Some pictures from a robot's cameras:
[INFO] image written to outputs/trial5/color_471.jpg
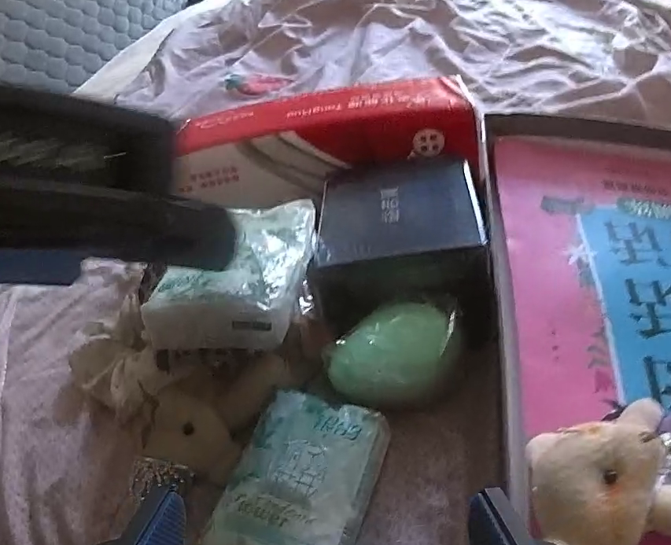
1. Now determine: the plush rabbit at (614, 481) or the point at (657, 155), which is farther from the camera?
the point at (657, 155)
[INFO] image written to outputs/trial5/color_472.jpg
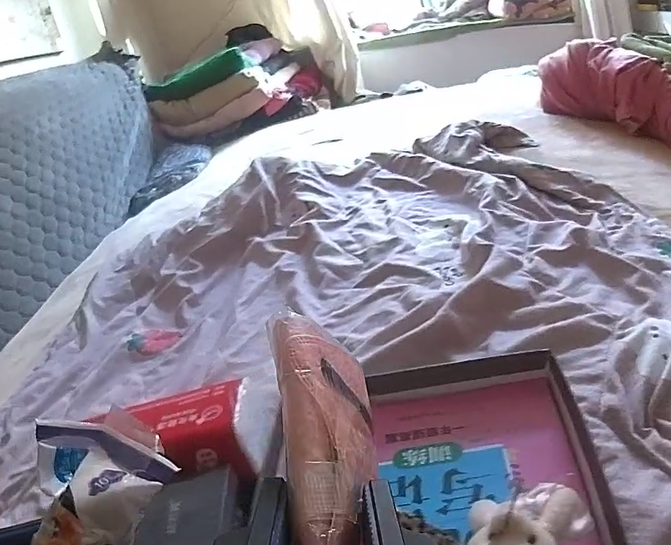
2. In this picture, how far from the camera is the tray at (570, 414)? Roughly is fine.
0.31 metres
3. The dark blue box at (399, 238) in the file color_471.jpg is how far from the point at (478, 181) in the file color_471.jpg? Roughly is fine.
0.08 metres
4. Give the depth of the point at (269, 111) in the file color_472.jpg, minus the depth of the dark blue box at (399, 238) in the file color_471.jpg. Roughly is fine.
1.74 metres
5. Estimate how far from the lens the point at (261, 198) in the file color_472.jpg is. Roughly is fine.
0.82 metres
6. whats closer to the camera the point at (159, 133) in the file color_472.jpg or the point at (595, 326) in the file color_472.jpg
the point at (595, 326) in the file color_472.jpg
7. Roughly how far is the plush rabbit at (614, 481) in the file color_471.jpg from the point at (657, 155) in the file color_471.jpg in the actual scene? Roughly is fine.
0.28 metres
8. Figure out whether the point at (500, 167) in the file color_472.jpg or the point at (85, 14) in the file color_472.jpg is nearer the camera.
the point at (500, 167) in the file color_472.jpg
